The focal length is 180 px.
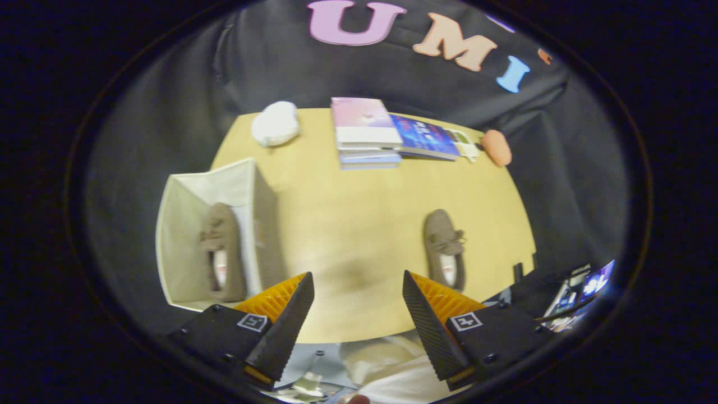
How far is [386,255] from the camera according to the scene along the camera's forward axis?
1.263ft

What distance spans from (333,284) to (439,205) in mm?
348

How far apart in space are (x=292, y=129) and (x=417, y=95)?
549 mm

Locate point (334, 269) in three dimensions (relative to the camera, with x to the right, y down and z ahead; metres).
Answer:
(-0.060, 0.142, 0.356)

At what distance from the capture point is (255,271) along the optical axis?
0.634 ft

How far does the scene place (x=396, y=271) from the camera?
37.1 cm

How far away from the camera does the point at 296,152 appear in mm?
471

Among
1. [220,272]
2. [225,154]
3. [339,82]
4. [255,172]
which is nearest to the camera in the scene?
[255,172]

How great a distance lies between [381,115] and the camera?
461mm

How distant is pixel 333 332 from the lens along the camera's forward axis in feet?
0.96

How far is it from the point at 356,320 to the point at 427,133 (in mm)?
618

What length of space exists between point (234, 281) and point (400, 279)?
1.137 feet

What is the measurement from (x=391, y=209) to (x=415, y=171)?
6.49 inches

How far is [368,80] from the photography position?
537mm

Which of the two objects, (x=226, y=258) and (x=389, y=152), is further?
(x=389, y=152)

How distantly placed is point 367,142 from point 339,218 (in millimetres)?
213

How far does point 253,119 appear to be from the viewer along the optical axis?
1.690 ft

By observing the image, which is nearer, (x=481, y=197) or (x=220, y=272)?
(x=220, y=272)

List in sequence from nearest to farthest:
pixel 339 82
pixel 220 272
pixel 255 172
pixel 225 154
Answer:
1. pixel 255 172
2. pixel 220 272
3. pixel 225 154
4. pixel 339 82

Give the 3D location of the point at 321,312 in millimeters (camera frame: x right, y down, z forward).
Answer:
(-85, 241, 310)

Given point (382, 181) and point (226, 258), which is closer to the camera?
point (226, 258)

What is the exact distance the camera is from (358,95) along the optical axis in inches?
23.94

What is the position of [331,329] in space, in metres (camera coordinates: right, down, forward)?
(-0.066, 0.283, 0.295)
